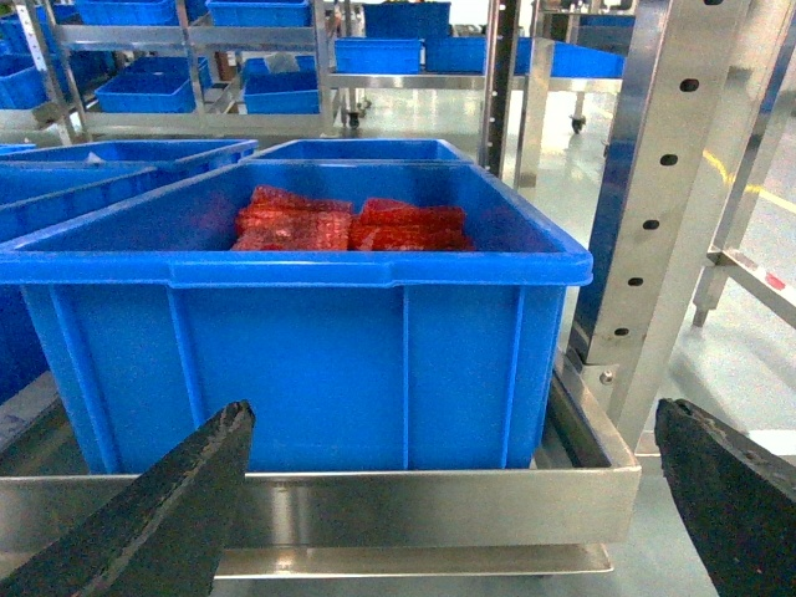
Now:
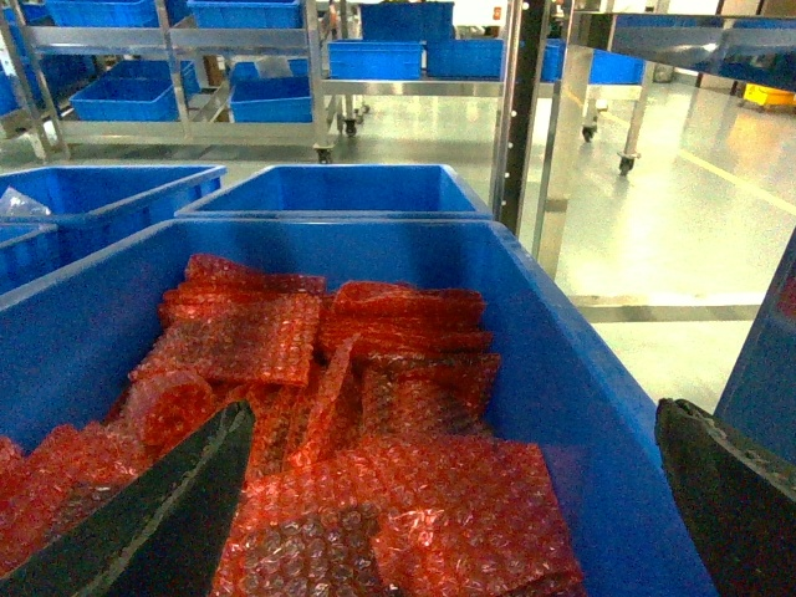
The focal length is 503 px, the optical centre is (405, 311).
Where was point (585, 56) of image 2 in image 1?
[547, 47]
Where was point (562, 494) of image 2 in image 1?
hidden
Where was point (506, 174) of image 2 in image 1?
[489, 142]
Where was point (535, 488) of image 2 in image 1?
hidden
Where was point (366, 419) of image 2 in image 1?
hidden
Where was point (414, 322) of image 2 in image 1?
[415, 228]
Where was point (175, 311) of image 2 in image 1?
[248, 222]
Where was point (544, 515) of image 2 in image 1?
hidden
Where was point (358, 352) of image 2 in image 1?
[378, 244]
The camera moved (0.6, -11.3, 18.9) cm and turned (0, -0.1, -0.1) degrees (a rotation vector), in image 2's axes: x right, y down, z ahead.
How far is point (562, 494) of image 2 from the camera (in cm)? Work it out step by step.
In image 1: hidden, so can't triangulate
Depth by eye ≈ 24.7 cm
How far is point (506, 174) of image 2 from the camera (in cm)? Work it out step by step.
In image 1: (489, 142)
Lens distortion: small
With the camera's turn undone = (489, 142) rotated by (0, 0.1, 0.1) degrees = (490, 142)
Disparity in y = 142 - 174 = -32 px
Pixels from centre = 142 - 311 = -169 px
Depth = (focal length * move down - pixels from centre * move ahead) / disparity = (503 * (-11.3) - (-169) * 18.9) / (-32) = (-5683.9 - (-3194.1)) / (-32) = -2489.8 / (-32) = 77.8 cm
